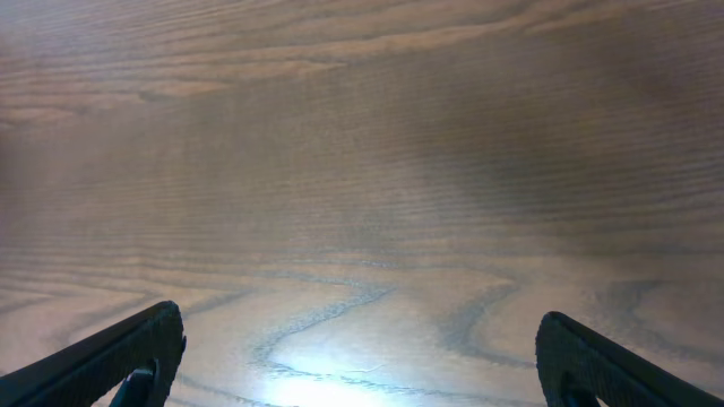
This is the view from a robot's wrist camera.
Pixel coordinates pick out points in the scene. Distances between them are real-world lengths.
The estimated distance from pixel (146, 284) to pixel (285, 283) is 12.8 centimeters.
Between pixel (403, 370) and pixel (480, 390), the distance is 4.9 centimeters.
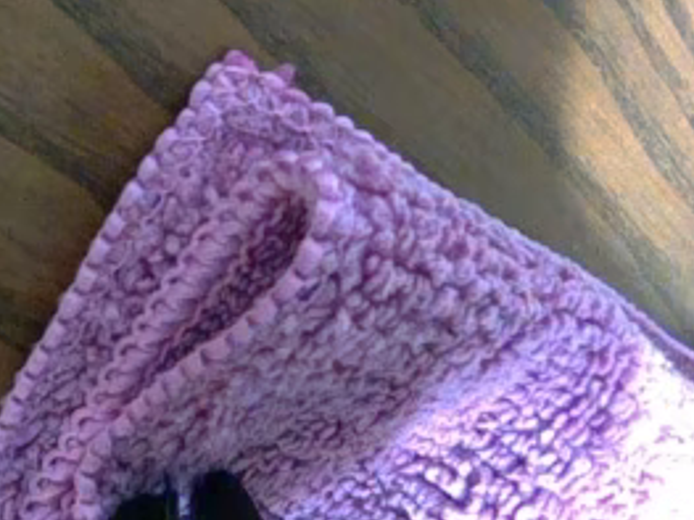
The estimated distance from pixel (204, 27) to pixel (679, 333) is 13.1 centimeters.
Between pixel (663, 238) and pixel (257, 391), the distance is 9.1 centimeters.
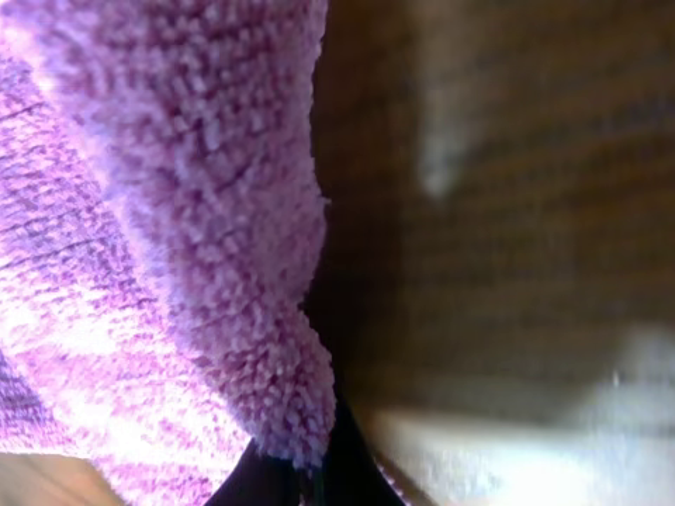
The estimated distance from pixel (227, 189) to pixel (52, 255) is 7.6 centimeters.
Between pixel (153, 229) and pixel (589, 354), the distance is 6.9 centimeters.
